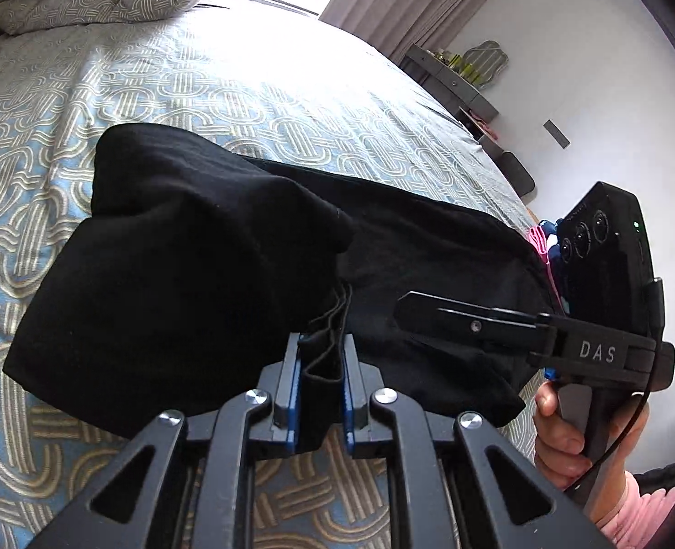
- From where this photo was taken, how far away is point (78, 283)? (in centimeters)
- Roughly 7.2 cm.
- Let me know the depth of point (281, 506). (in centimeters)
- Roughly 11.2 cm.
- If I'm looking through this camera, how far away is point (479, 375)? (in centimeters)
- Roughly 20.1 cm.
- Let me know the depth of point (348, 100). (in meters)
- Roughly 0.418 m.
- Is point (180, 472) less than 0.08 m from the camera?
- Yes.
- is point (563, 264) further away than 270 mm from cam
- Yes.
